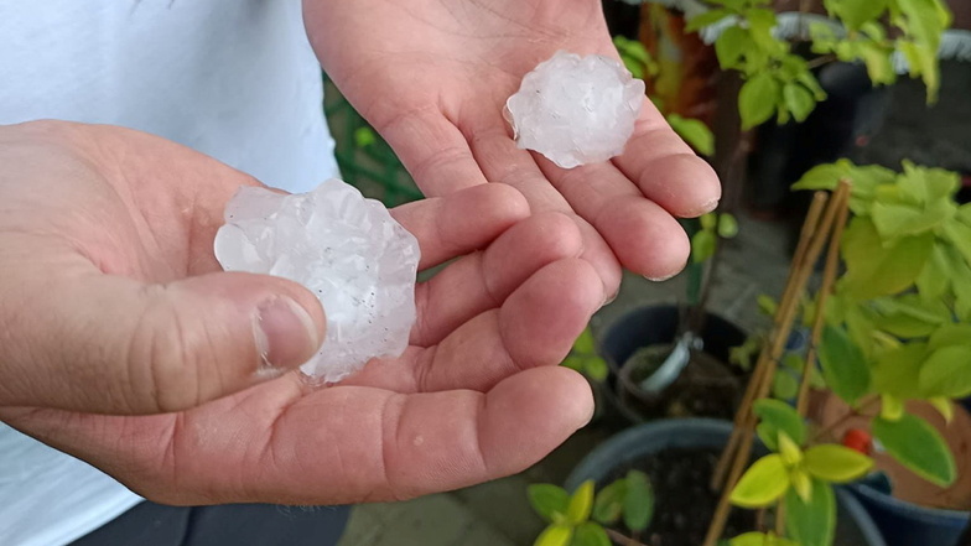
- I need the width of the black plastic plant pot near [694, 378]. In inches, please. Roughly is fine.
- roughly 7in
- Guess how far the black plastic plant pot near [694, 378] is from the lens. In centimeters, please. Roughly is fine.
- roughly 128cm
